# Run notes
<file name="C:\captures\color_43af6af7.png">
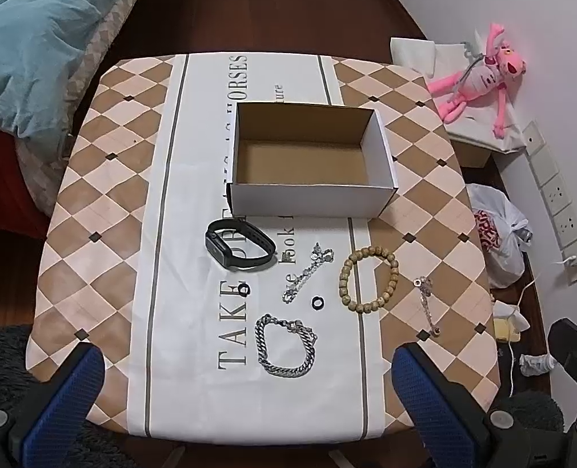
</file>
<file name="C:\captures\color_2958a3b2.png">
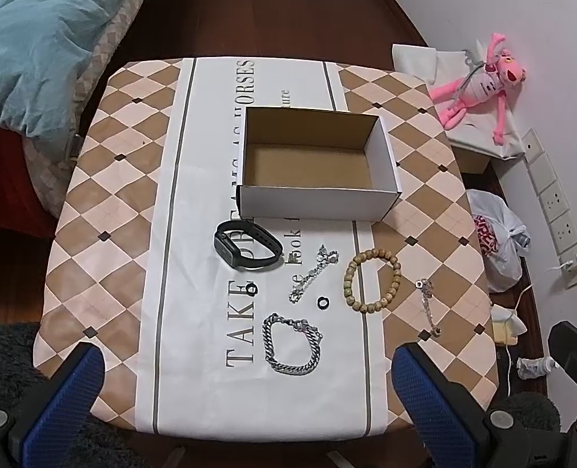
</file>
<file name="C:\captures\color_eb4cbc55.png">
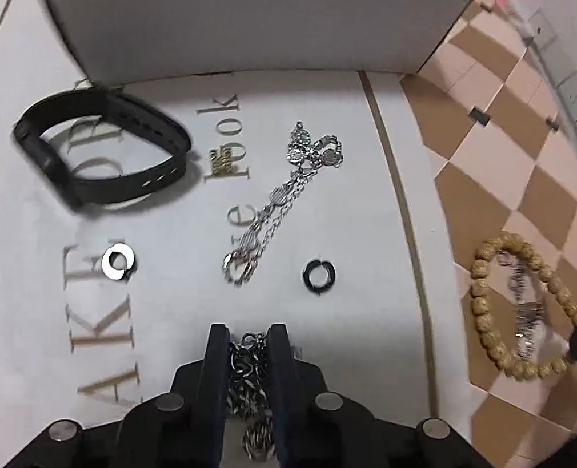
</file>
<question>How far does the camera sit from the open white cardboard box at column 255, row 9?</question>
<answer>Around 12.3 centimeters</answer>
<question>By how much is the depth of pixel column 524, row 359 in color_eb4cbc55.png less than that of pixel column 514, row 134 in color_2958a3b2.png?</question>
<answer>71.2 centimeters</answer>
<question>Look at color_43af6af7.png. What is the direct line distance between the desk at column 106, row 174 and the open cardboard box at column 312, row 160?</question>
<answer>Around 27.6 centimeters</answer>
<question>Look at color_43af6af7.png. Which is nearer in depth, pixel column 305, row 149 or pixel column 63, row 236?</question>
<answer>Pixel column 63, row 236</answer>
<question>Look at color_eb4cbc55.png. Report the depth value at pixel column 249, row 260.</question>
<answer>Around 14.1 centimeters</answer>
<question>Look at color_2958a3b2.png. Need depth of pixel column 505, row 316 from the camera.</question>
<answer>Around 76.4 centimeters</answer>
